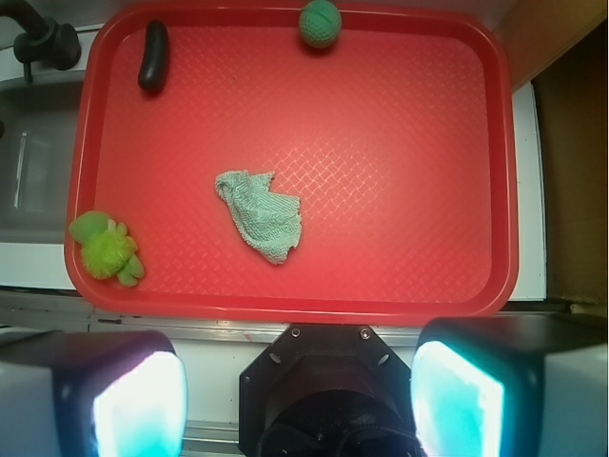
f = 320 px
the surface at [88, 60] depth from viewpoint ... 30.5 cm
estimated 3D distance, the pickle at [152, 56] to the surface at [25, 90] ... 16.3 cm
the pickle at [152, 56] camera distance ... 29.6 cm
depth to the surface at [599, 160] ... 23.2 cm
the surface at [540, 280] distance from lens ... 28.8 cm
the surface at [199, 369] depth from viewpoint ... 28.7 cm
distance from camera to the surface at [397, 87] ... 30.7 cm
